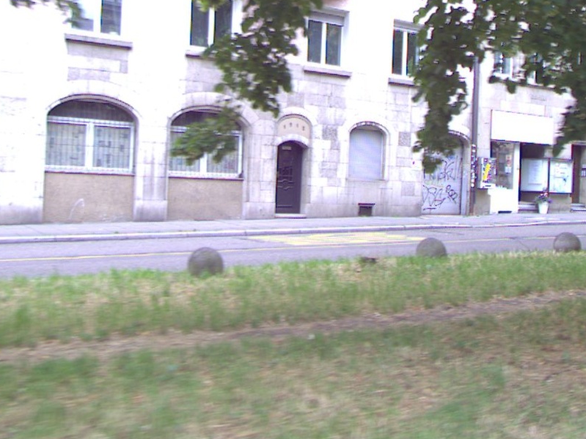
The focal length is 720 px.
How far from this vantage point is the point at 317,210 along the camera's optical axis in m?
21.6

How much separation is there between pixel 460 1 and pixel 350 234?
9.31 m

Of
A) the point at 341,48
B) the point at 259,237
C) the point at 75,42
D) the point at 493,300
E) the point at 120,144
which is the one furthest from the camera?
the point at 341,48

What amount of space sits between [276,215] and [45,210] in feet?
20.3

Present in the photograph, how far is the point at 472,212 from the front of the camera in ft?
77.3

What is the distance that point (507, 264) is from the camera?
971 centimetres

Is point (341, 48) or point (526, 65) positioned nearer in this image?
point (526, 65)

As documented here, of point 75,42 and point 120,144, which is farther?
point 120,144

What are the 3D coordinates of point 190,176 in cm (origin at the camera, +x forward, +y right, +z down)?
(1970, -282, -113)

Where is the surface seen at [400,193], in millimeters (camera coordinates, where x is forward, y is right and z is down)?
(23482, 3488, -834)

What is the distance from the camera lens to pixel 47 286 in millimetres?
7498

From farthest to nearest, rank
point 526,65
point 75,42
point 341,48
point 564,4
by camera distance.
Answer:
point 341,48, point 75,42, point 526,65, point 564,4

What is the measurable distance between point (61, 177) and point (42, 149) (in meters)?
0.81

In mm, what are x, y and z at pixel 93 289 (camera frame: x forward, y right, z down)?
(7777, -2145, 712)

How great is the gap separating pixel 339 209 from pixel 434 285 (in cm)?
1386

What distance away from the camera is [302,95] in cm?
2119

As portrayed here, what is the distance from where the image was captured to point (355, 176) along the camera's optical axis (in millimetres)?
22443

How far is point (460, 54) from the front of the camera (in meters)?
7.75

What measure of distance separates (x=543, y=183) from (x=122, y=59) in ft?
55.1

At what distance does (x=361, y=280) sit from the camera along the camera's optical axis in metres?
8.24

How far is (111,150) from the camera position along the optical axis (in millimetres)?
18686

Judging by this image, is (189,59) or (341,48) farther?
(341,48)

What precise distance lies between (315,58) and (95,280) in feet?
59.4
